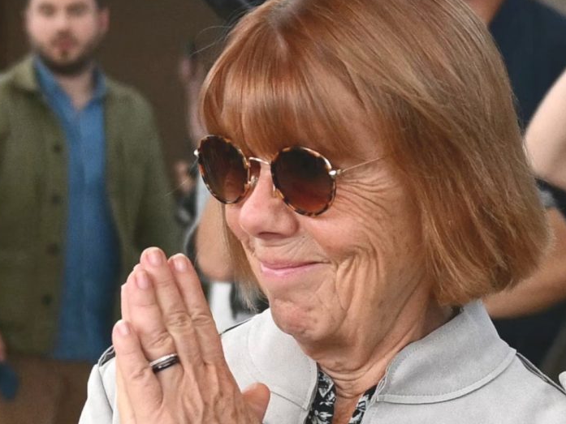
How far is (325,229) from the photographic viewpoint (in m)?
1.65

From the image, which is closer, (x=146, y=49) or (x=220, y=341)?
(x=220, y=341)

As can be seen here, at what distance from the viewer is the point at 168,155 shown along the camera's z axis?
440 inches

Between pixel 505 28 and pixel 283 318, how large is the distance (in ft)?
5.15

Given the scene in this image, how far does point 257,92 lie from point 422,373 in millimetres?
399

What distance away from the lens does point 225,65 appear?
1.67m

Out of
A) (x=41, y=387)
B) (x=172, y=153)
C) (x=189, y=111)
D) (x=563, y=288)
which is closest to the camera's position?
(x=563, y=288)

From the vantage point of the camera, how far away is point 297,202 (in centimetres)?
162

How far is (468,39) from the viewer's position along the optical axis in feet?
5.38

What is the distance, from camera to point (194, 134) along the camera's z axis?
19.0ft

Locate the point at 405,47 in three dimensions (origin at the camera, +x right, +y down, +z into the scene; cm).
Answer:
(14, -19, 160)

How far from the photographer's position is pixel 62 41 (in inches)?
188

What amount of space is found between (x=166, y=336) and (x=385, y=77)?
39 cm

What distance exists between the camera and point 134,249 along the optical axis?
471 cm

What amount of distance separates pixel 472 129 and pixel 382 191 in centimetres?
13

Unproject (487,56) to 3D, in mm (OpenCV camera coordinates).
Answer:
(243, -185, 1671)

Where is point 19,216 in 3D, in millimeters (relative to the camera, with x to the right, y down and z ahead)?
(-857, 16, 4568)

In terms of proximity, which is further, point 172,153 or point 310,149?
point 172,153

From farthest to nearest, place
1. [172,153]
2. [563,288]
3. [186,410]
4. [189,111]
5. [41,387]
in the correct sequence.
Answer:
[172,153], [189,111], [41,387], [563,288], [186,410]

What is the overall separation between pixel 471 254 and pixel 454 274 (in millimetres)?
31

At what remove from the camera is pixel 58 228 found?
4.58 metres

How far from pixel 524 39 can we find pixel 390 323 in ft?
4.86

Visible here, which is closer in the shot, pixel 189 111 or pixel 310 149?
pixel 310 149
